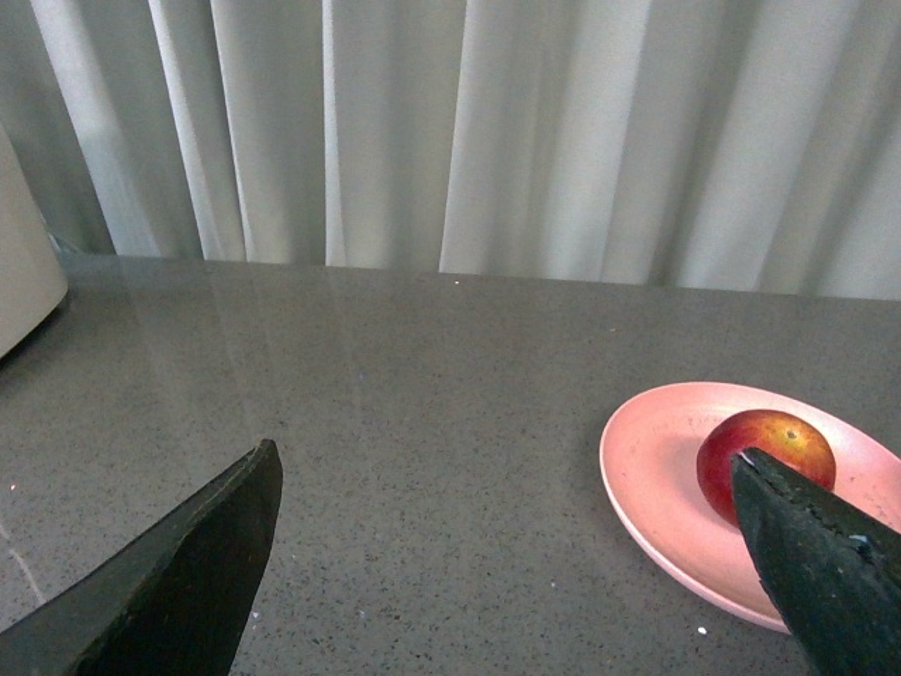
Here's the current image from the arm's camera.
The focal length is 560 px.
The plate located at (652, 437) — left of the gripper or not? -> No
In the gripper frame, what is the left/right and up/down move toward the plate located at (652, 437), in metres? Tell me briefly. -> You'd move 0.157 m to the right and 0.223 m down.
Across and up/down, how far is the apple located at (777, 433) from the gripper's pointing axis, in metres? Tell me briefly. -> Go 0.203 m to the right and 0.158 m down.
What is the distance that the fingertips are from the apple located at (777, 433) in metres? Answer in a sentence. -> Measured from the fingertips, the apple located at (777, 433) is 0.329 m away.
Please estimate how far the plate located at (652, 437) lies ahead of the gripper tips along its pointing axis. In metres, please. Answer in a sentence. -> The remaining forward travel before the fingers are even with the plate located at (652, 437) is 0.280 m.
